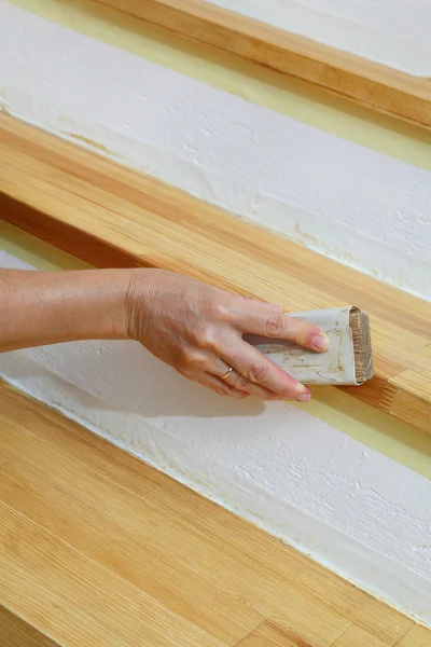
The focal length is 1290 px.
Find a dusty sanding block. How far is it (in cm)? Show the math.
Pixel: (338, 354)
Edges: (264, 354), (370, 343)
Size in the image = sqrt((370 - 264)**2 + (354 - 343)**2) = 107 px
Actual size ~ 9.5 cm
Depth = focal length * actual size / size in the image = 1290 * 9.5 / 107 = 114.5 cm
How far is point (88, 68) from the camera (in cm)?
153.8
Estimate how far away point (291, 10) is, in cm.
146.3
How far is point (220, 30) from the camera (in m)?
1.42
